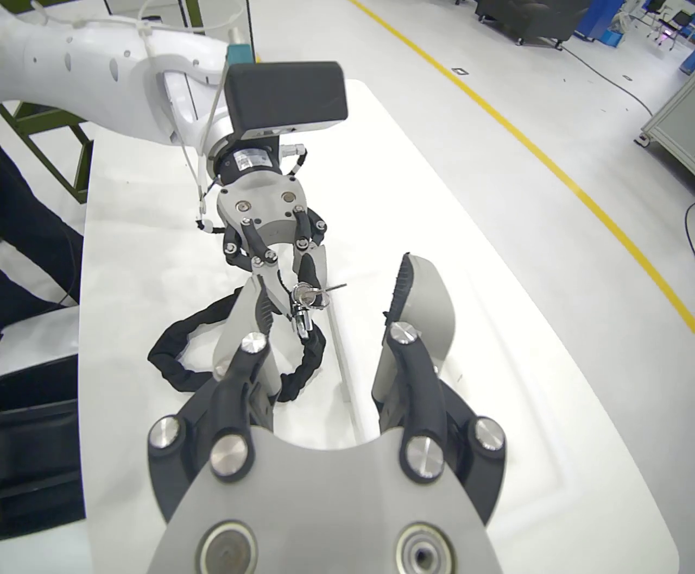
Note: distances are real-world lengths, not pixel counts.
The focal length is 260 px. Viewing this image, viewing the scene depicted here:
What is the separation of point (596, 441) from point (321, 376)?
35.2cm

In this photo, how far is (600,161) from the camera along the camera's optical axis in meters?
1.609

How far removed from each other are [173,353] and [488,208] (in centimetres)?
147.5

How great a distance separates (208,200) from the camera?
42.4cm

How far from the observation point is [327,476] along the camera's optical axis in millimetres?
56

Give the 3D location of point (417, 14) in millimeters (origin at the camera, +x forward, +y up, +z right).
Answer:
(2799, 3131, 953)

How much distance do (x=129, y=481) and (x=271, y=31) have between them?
10.767ft

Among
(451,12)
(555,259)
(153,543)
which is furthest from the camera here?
(451,12)

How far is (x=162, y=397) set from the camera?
292 mm

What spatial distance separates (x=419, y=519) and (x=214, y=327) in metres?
0.331

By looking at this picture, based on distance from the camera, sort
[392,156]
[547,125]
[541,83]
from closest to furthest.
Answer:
1. [392,156]
2. [547,125]
3. [541,83]

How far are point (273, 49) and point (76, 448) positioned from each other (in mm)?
2791

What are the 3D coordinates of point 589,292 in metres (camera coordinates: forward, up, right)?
(1.107, -0.050, 1.154)

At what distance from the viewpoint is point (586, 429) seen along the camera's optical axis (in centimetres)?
29.6

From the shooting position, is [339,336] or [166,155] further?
[166,155]

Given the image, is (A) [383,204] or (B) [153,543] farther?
(A) [383,204]

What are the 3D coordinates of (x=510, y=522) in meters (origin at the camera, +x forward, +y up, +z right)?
(0.236, -0.239, 0.173)

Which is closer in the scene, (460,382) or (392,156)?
(460,382)

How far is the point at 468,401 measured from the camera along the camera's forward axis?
28.0 cm

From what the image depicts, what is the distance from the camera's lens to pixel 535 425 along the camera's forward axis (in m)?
0.278

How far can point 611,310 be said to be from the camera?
1070mm

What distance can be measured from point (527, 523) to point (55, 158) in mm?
2164

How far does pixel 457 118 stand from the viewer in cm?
170.8
